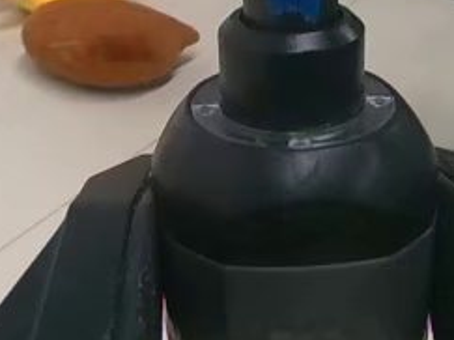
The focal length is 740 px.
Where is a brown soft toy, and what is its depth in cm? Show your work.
Position in the image: (90, 40)
Endpoints: (23, 26), (179, 58)
Size in the image = sqrt((179 - 23)^2 + (58 - 26)^2) = 159 px
Real size: about 9.7 cm
Depth = focal length * real size / size in the image = 740 * 9.7 / 159 = 45.1 cm
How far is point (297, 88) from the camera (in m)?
0.078
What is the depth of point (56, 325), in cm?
6.5
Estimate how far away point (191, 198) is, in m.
0.080
